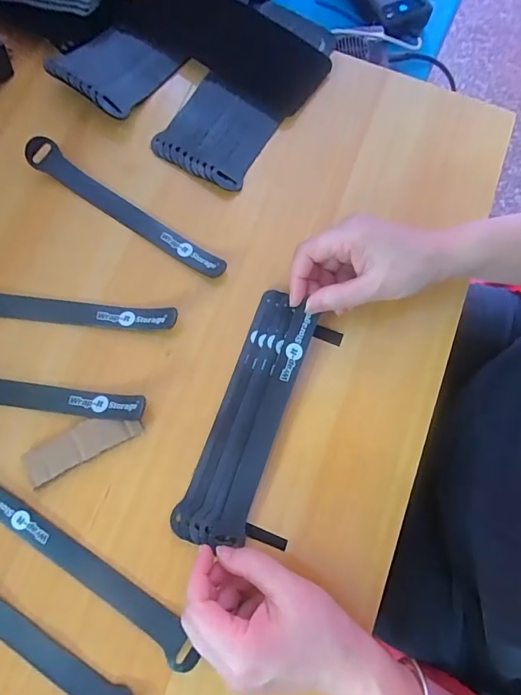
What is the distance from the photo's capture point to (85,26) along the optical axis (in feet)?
1.377

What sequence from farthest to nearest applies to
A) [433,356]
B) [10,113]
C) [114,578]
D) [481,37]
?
[481,37] > [10,113] > [433,356] > [114,578]

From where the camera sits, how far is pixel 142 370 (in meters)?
0.336

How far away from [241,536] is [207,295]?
189 mm

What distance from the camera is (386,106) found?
42.3 cm

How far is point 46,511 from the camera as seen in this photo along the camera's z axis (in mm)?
312

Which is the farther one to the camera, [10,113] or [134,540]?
[10,113]

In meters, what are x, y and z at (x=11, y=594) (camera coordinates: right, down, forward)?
(-0.176, 0.174, 0.299)

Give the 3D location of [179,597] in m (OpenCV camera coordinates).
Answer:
(-0.057, 0.176, 0.298)

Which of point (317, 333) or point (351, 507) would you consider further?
point (317, 333)

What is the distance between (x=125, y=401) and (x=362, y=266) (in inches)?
8.09

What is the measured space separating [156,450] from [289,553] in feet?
0.409

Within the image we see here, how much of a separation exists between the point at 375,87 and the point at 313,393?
0.315 m

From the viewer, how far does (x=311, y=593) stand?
27.1 centimetres

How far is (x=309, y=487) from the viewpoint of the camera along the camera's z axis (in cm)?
32.5

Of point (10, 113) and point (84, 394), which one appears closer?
point (84, 394)

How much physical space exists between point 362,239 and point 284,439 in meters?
0.163

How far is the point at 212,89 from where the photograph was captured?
0.408 meters

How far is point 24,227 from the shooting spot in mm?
371

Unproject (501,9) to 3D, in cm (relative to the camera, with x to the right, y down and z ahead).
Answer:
(84.3, -118.3, 148.3)

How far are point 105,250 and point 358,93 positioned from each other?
292 mm

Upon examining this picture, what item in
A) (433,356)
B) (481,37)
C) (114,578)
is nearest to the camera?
(114,578)

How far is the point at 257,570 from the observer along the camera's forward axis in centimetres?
27.5
